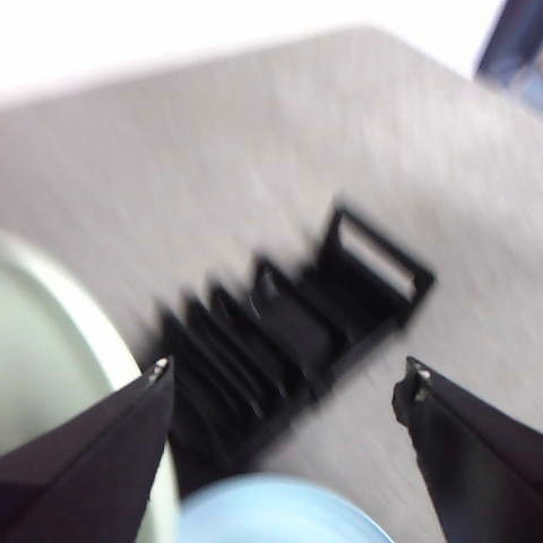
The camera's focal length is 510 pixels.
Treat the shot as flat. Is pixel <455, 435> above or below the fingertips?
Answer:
below
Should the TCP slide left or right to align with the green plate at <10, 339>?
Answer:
left
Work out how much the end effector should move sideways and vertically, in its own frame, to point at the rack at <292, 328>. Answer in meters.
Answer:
0.003 right, 0.127 down
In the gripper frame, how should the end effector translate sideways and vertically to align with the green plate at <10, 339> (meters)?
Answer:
0.162 left, 0.070 down
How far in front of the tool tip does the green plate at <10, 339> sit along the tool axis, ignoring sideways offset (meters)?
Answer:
0.153
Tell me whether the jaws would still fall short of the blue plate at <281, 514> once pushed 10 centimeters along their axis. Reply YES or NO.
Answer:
YES
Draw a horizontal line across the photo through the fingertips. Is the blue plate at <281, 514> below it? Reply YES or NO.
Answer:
YES
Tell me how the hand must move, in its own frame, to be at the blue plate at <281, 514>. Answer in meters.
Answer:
0.006 left, 0.212 down, 0.163 forward
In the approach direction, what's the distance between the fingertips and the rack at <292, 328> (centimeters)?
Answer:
27.9
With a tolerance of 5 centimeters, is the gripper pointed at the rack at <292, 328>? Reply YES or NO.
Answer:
NO
